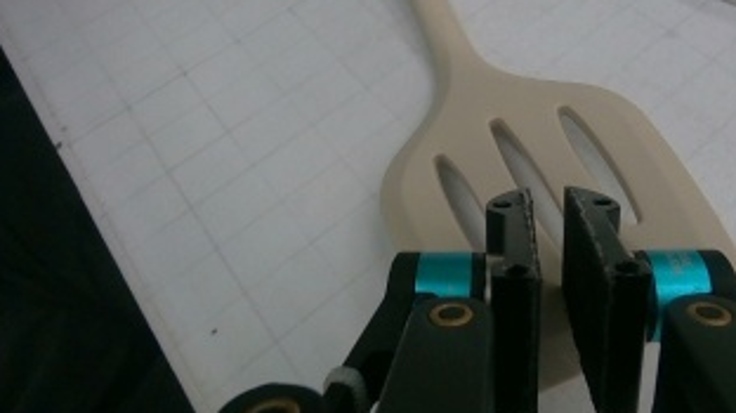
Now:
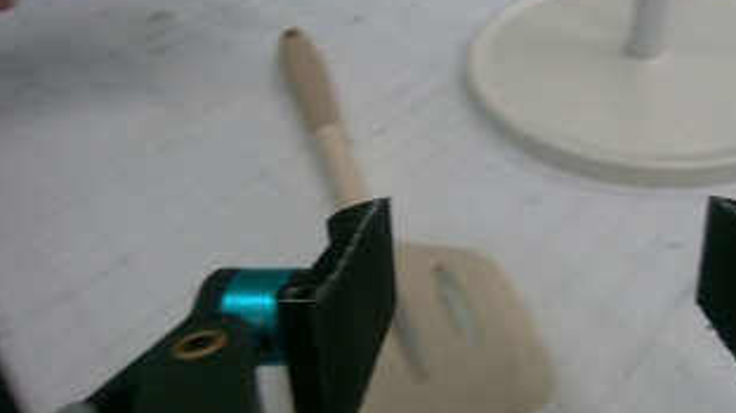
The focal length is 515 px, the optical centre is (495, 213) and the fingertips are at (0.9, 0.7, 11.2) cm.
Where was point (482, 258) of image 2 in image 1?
[622, 102]
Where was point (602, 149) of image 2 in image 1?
out of view
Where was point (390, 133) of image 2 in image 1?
out of view
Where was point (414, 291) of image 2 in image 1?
[537, 140]
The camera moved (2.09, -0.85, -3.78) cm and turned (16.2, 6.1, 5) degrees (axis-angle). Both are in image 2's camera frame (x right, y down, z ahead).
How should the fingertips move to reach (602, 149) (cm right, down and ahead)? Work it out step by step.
Same point in image 1: out of view, so can't triangulate
Depth by eye: about 24.5 cm
Right of the camera = (x - centre x) * depth / focal length = (602 - 495) * 24.5 / 515 = 5.1 cm
Down from the camera = (y - centre y) * depth / focal length = (149 - 213) * 24.5 / 515 = -3.0 cm
Offset = (right, down, depth) - fingertips = (5.1, -3.0, 24.5) - (0.9, 0.7, 11.2) = (4.2, -3.7, 13.3) cm
Between the fingers? no
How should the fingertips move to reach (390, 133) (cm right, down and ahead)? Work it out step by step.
Same point in image 1: out of view, so can't triangulate
Depth by eye: about 27.8 cm
Right of the camera = (x - centre x) * depth / focal length = (390 - 495) * 27.8 / 515 = -5.7 cm
Down from the camera = (y - centre y) * depth / focal length = (133 - 213) * 27.8 / 515 = -4.3 cm
Offset = (right, down, depth) - fingertips = (-5.7, -4.3, 27.8) - (0.9, 0.7, 11.2) = (-6.6, -5.0, 16.6) cm
Between the fingers? no
